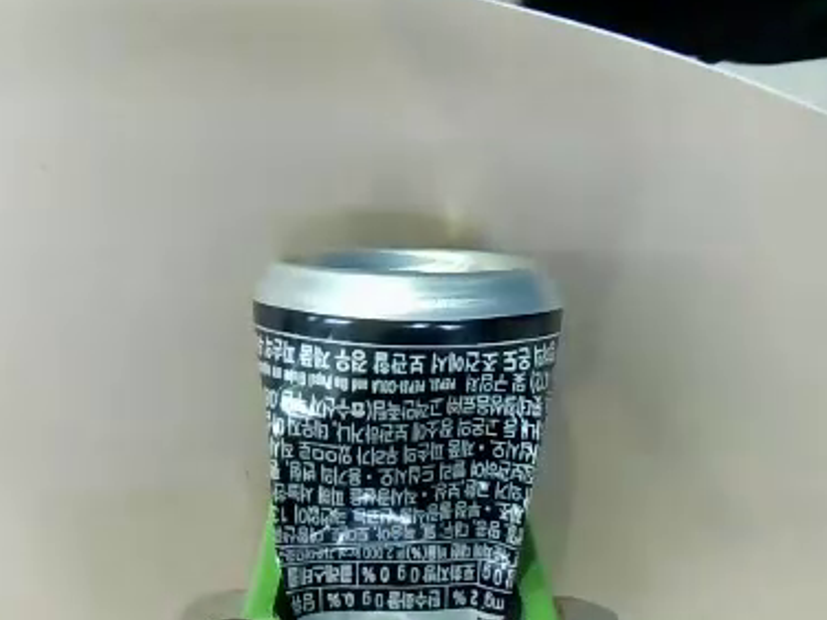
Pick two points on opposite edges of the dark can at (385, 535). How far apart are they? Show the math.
Physical size ≈ 3.8 cm
Edges: (276, 535), (524, 535)
Size in pixels = 524 - 276 = 248 px
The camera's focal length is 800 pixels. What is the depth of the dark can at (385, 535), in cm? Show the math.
Distance from the camera = focal length · physical size / size in pixels = 800 · 3.8 / 248 = 12.3 cm
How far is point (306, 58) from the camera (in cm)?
14.3
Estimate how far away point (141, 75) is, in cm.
14.7
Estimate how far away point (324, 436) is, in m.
0.116
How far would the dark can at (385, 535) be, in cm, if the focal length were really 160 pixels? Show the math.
Distance from the camera = focal length · physical size / size in pixels = 160 · 3.8 / 248 = 2.5 cm
